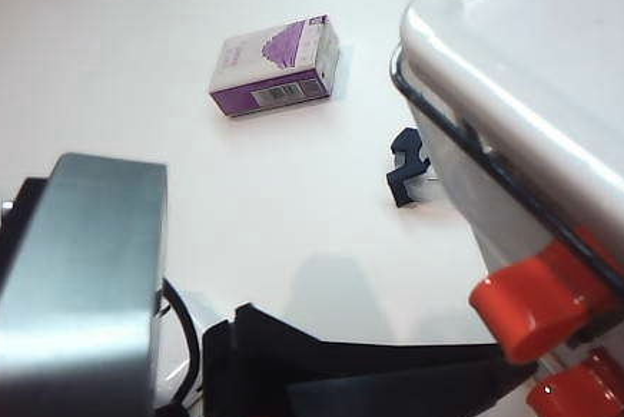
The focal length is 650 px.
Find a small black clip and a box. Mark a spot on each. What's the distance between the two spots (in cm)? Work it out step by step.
Small black clip: at (407, 142), depth ≈ 32.7 cm
Box: at (276, 66), depth ≈ 39.5 cm
Difference across the image ≈ 9.0 cm
Depth difference = 39.5 - 32.7 = 6.8 cm
Straight-line distance = √(difference across the image² + depth difference²) = √(9.0² + 6.8²) = 11.3 cm
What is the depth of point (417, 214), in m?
0.319
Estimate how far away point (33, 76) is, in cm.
58.5
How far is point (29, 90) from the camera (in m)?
0.568
